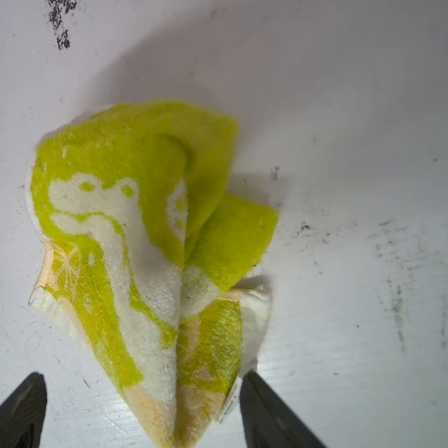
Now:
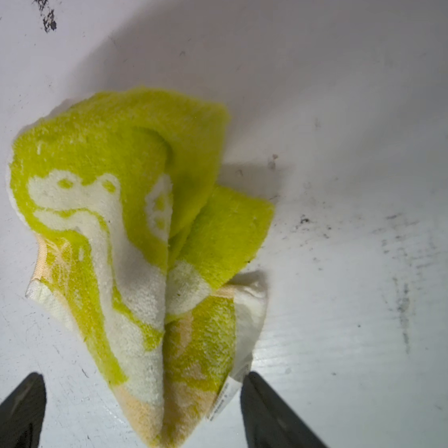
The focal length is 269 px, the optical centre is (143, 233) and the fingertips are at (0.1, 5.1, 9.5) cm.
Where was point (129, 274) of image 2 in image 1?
[148, 272]
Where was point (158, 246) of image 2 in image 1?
[177, 245]
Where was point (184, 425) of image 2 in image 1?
[195, 427]
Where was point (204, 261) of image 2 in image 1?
[213, 265]
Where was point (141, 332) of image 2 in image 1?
[158, 329]
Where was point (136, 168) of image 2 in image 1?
[158, 171]
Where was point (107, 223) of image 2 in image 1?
[123, 226]
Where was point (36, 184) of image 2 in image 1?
[58, 186]
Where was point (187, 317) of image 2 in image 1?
[195, 320]
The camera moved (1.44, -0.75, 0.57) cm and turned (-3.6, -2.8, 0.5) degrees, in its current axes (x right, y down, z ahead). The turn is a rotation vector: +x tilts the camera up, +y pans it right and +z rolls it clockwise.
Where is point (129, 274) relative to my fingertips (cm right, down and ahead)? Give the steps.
In image 1: (148, 272)
Lens distortion: small
Without the rotation = (148, 272) rotated by (3.6, 2.8, -0.5) degrees = (161, 255)
Parallax in x = 161 − 129 = 32 px
Pixels from centre = 161 − 143 = 18 px
Depth = (focal length × move right − pixels from centre × move ahead) / parallax = (269 × 1.44 − 18 × 0.57) / 32 = (387.36 − 10.26) / 32 = 377.1 / 32 = 11.8 cm
Right of the camera = (x − centre x) × depth / focal length = (129 − 143) × 11.8 / 269 = -0.6 cm
Down from the camera = (y − centre y) × depth / focal length = (274 − 233) × 11.8 / 269 = 1.8 cm
From the fingertips = (right, down, depth) − fingertips = (-0.6, 1.8, 11.8) − (0.1, 5.1, 9.5) = (-0.7, -3.3, 2.3) cm
Between the fingers? no
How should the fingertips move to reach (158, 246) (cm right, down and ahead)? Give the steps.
In image 1: (177, 245)
Lens distortion: small
Without the rotation = (177, 245) rotated by (3.6, 2.8, -0.5) degrees = (190, 228)
Parallax in x = 190 − 158 = 32 px
Pixels from centre = 190 − 143 = 47 px
Depth = (focal length × move right − pixels from centre × move ahead) / parallax = (269 × 1.44 − 47 × 0.57) / 32 = (387.36 − 26.79) / 32 = 360.57 / 32 = 11.3 cm
Right of the camera = (x − centre x) × depth / focal length = (158 − 143) × 11.3 / 269 = 0.6 cm
Down from the camera = (y − centre y) × depth / focal length = (246 − 233) × 11.3 / 269 = 0.5 cm
From the fingertips = (right, down, depth) − fingertips = (0.6, 0.5, 11.3) − (0.1, 5.1, 9.5) = (0.5, -4.6, 1.8) cm
Between the fingers? no
